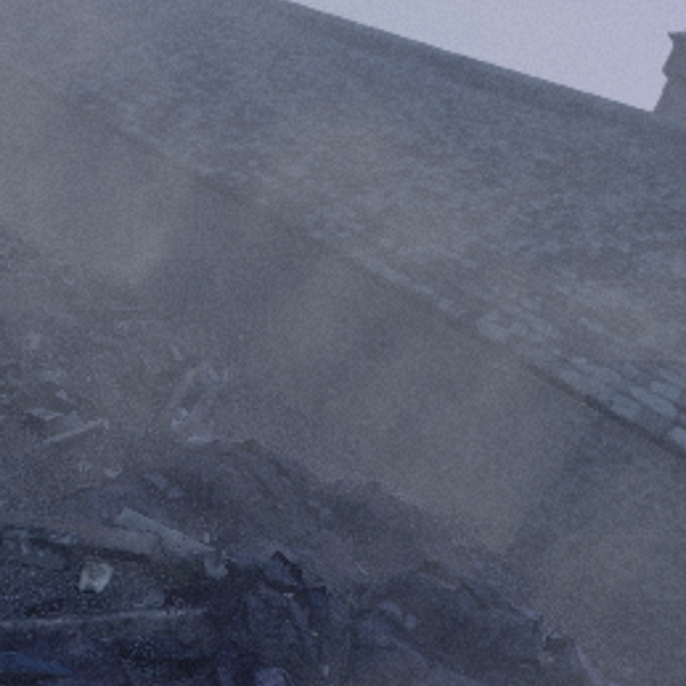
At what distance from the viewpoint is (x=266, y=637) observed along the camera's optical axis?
7.61m

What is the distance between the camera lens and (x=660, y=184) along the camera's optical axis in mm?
17096

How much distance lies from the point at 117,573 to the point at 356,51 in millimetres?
21101

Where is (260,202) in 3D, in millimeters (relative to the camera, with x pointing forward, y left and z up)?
(18655, 1630, 3082)

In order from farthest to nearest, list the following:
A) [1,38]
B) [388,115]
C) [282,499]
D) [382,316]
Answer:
1. [1,38]
2. [388,115]
3. [382,316]
4. [282,499]

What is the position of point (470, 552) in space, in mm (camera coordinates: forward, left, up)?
(11975, -1798, -2705)

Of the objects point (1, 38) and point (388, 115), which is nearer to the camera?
point (388, 115)

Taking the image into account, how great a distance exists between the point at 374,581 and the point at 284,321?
8.26 m

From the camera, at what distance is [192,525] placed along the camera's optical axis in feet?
31.2

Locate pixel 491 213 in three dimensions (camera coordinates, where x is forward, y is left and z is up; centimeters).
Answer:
(1701, -304, 266)

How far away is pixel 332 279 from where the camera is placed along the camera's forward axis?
16.9 meters

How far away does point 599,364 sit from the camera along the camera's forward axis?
13.1 m

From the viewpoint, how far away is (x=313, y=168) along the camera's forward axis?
1962cm

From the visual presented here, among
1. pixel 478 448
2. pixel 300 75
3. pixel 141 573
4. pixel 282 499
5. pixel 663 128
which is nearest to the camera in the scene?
pixel 141 573

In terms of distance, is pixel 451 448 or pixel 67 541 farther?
pixel 451 448

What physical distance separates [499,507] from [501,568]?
1.01 metres

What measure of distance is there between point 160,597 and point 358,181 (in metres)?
12.2

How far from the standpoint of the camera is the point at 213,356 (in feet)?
56.6

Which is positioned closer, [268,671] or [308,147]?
[268,671]

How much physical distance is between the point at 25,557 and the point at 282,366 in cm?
966

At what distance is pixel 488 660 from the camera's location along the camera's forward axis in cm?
907

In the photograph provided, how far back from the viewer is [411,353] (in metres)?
15.3

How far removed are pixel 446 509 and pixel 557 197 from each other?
23.3 feet
